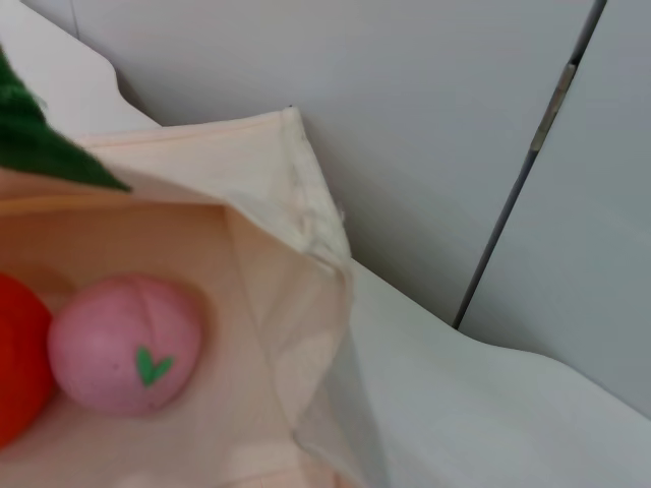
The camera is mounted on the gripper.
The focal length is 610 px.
**Need depth of the spot at pixel 143,434 from the camera. Answer in millimetres. Leave out the unit.**
294

**closer one? the spot at pixel 55,418 / the spot at pixel 241,39**
spot at pixel 55,418

**Okay, the spot at pixel 620,256 versus the spot at pixel 254,162: which one's closer to the camera?**
spot at pixel 620,256

**Checking: how far is the spot at pixel 448,380 from my camera right now, in millimetres? Leave out the unit.**
324

**what depth is the spot at pixel 123,371 at
Answer in millimetres. Leave out the unit.**
287

